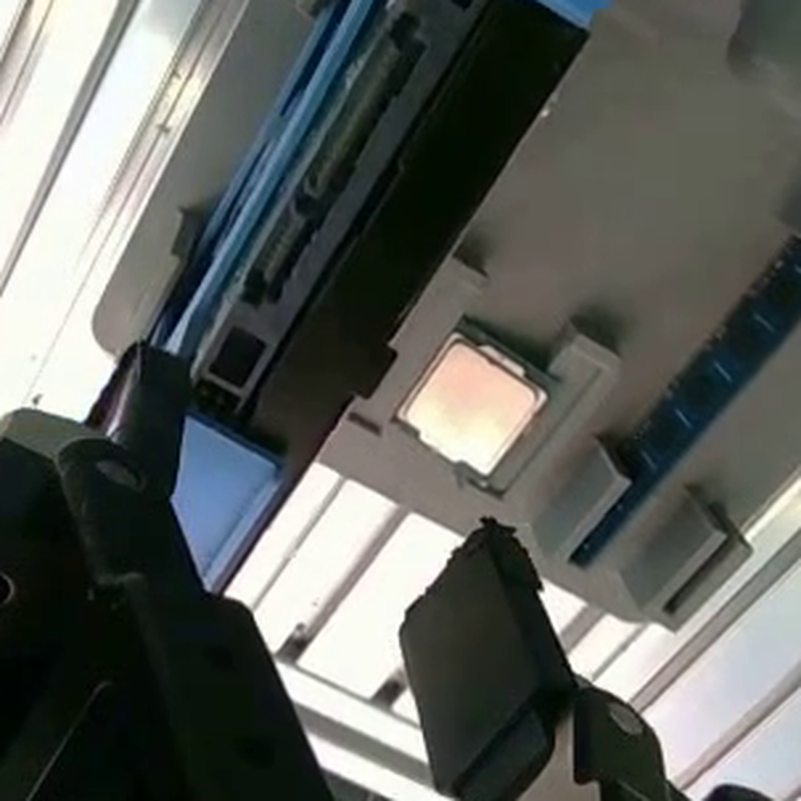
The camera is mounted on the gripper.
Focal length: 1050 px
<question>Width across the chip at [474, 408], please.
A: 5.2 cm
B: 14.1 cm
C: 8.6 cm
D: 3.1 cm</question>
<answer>D</answer>
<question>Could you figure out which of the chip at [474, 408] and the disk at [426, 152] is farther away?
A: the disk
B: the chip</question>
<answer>B</answer>
